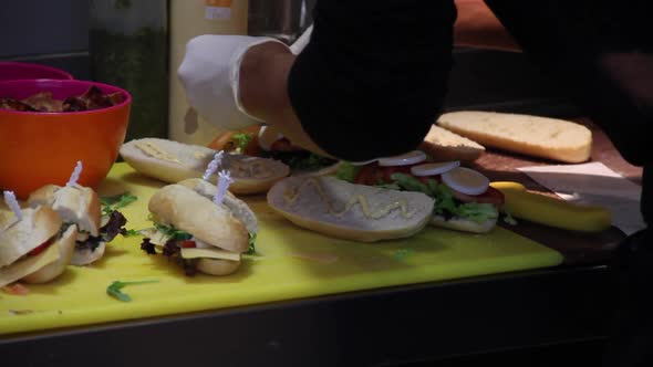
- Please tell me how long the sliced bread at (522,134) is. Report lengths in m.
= 0.20
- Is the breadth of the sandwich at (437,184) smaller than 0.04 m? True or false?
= false
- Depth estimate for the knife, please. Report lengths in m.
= 1.48
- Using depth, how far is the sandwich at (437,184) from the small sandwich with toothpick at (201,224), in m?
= 0.32
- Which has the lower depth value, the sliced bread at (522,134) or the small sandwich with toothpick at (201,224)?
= small sandwich with toothpick
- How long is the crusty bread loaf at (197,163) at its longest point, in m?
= 0.18
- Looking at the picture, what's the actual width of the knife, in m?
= 0.03
